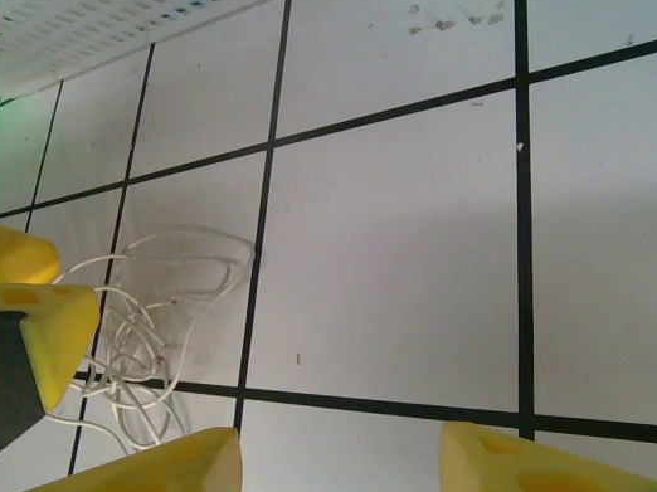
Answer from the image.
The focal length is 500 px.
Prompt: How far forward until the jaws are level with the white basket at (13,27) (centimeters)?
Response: 20.4

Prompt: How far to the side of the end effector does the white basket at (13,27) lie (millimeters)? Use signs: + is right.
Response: -159

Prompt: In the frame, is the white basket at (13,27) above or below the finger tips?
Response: above

